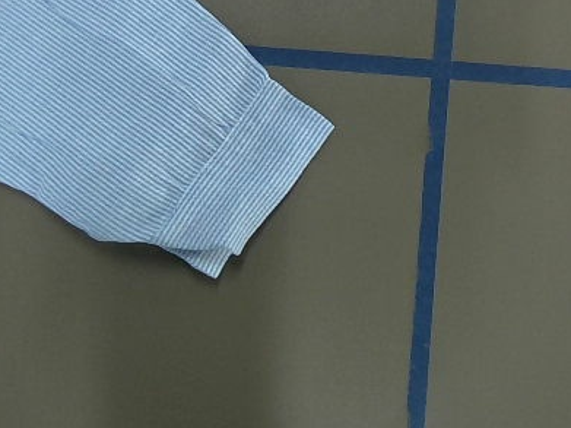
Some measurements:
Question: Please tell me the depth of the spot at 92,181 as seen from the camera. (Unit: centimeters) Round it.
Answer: It's about 36 centimeters away.

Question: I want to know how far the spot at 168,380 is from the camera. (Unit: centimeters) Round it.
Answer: Close to 37 centimeters.

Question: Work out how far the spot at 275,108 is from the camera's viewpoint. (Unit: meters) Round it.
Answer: The depth is 0.36 meters.

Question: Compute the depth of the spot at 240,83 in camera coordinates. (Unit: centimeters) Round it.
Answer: Around 36 centimeters.

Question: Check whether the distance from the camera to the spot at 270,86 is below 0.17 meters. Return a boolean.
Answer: False

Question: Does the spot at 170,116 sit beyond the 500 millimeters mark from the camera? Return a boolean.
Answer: False

